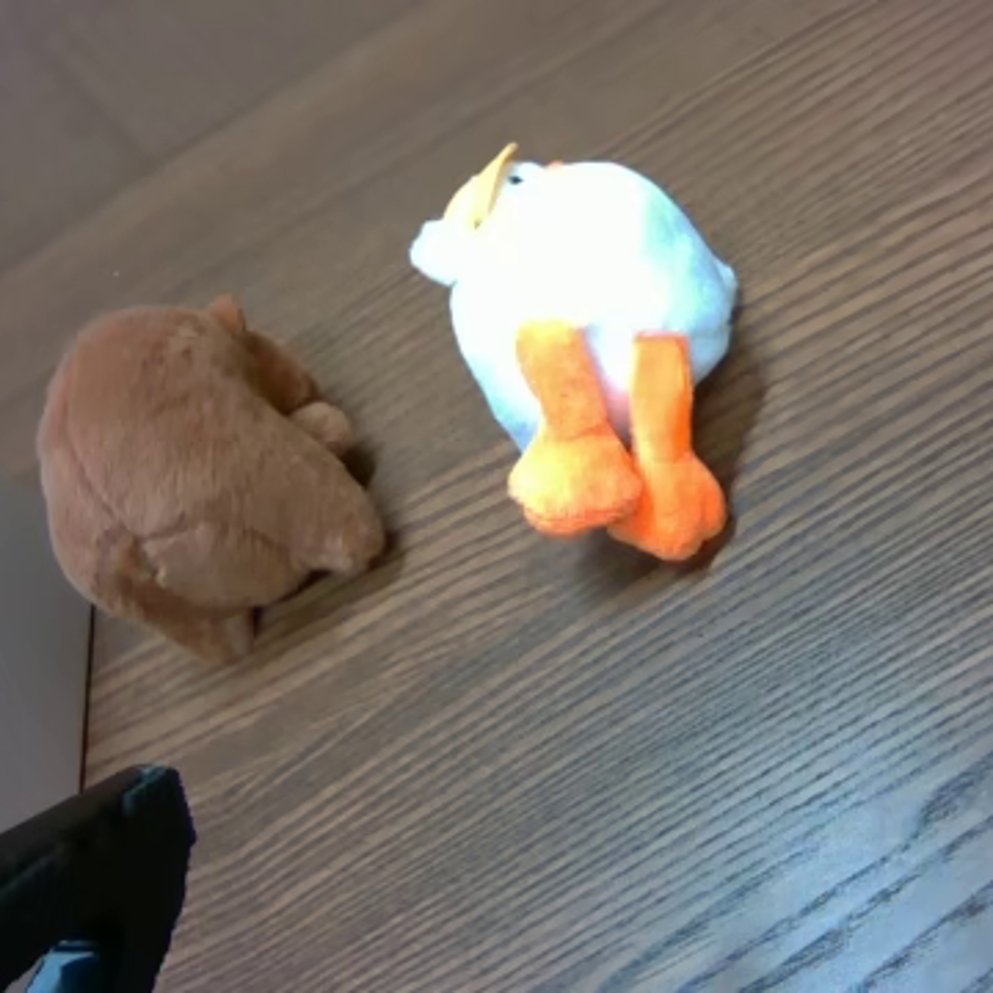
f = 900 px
### Hey, is the brown plush at 199,473 at most 9 cm away from the gripper's fingertips if you measure in a straight line? Format: JSON
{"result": false}

### For the brown plush at 199,473 to end up at the duck at 577,282, does it shift right or left? Format: JSON
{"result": "right"}

### The brown plush at 199,473 won't move. To reach it, does the duck at 577,282 go up or down in the image? Format: JSON
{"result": "down"}

